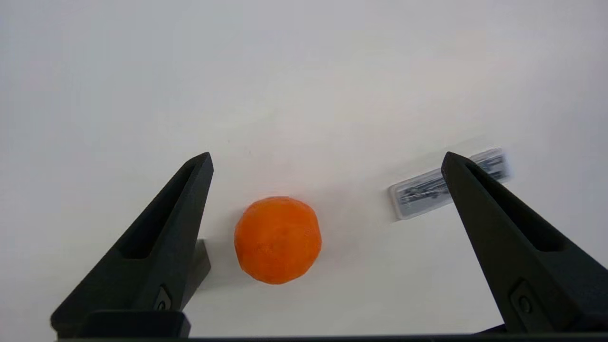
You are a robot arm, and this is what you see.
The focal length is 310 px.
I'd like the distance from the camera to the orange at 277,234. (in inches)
approx. 9.2 inches
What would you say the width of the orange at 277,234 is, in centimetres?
approx. 6.9 centimetres
